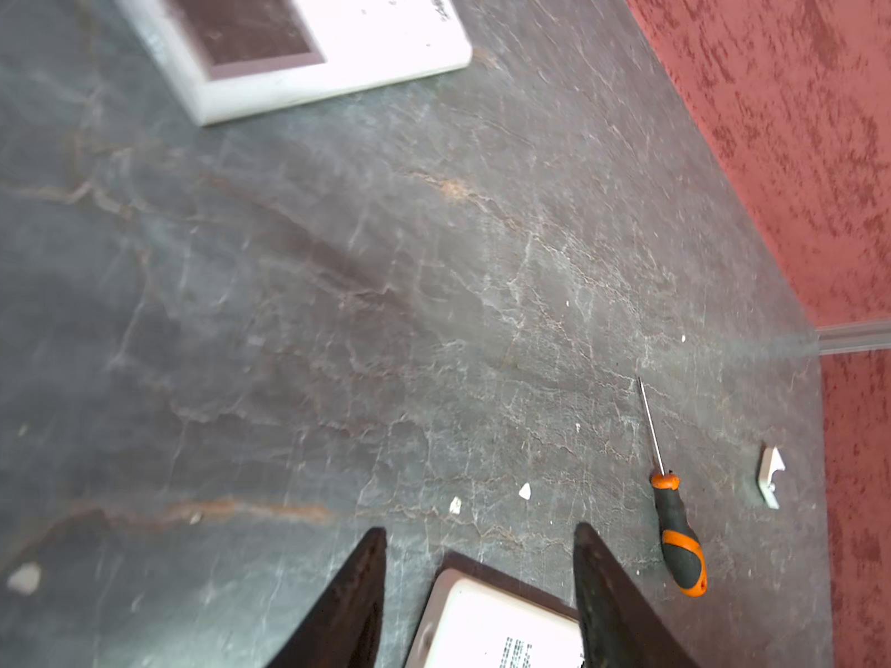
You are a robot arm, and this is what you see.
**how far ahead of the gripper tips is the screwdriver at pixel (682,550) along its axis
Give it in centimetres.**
around 11.7 centimetres

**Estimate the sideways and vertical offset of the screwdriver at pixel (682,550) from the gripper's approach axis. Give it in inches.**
right 6.0 inches, down 6.7 inches

